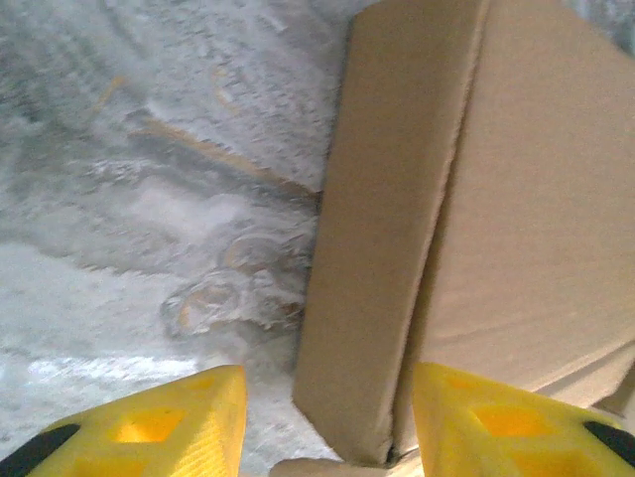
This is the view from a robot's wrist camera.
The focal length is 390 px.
Would the tool's pointing direction hit within 3 centimeters of the tall brown cardboard box at <474, 250>?
no

Find the distance between the tall brown cardboard box at <474, 250> and the camera. Measure in cm.
13 centimeters

